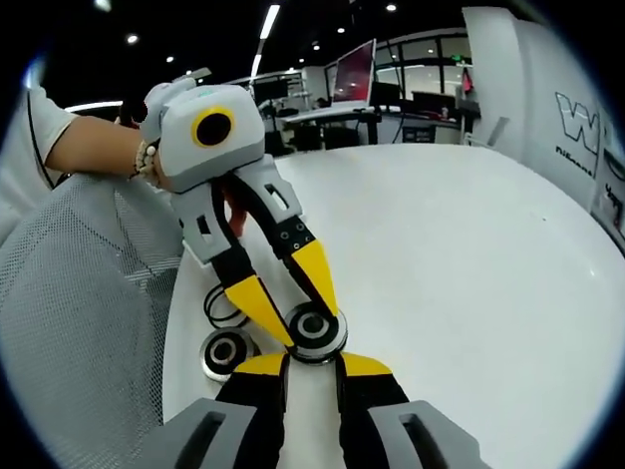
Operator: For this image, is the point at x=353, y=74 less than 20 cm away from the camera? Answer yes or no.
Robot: No
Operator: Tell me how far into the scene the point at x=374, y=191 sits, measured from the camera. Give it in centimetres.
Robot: 31 cm
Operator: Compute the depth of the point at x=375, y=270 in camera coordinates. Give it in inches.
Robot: 7 in
